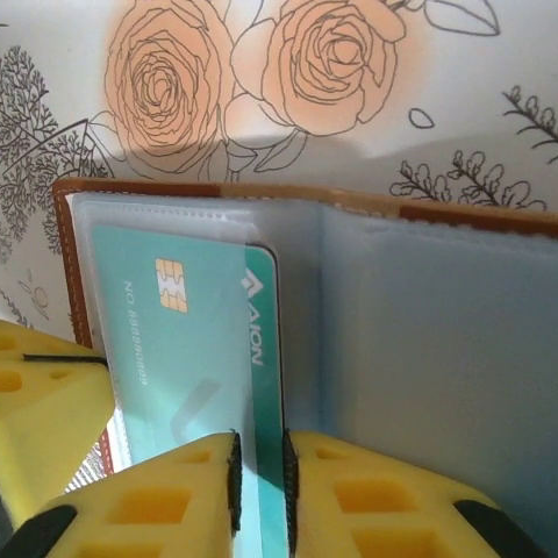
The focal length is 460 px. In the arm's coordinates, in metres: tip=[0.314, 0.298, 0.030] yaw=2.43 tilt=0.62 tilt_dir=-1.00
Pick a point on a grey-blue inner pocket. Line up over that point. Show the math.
Grey-blue inner pocket: pixel (463, 350)
Spot straight below the gripper: (262, 451)
Gap right in the image: about 0.036 m
Gap up in the image: about 0.031 m
Image right, in the arm's axes = (cos(yaw), sin(yaw)) = (cos(2.43), sin(2.43)) = (-0.757, 0.653)
Image up, in the arm's axes = (-sin(yaw), cos(yaw)) = (-0.653, -0.757)
Move = gap right * image right + gap up * image up = 0.036 * (-0.757, 0.653) + 0.031 * (-0.653, -0.757) = (-0.047, 0.000) m
Goal = tip + move = (0.314, 0.298) + (-0.047, 0.000) = (0.267, 0.298) m
Length of the move = sqrt((-0.047)^2 + 0.000^2) = 0.047 m
Lined up already (within 0.02 m)? 0.047 >= 0.02, so no
